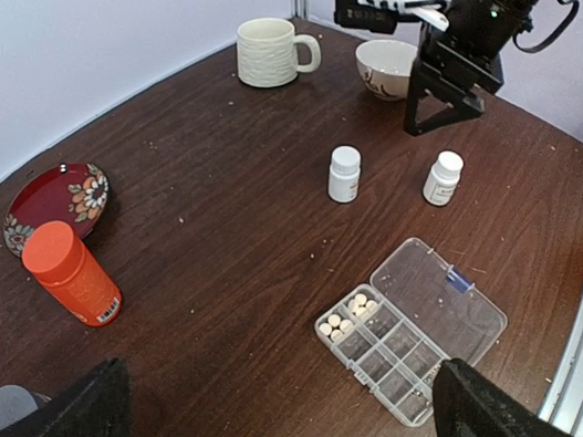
Which answer, left or right, is the true side of the gripper where the small white bottle located at column 445, row 173 sits in the camera view?
right
Would cropping away the right half of this picture keep the orange bottle located at column 56, row 258 in view?
yes
Pulling the orange bottle located at column 56, row 258 to centre it in the picture: is the leading edge its left or right side?
right
Would turning the camera right swing it away from or toward the red patterned plate located at column 69, row 193?
away from
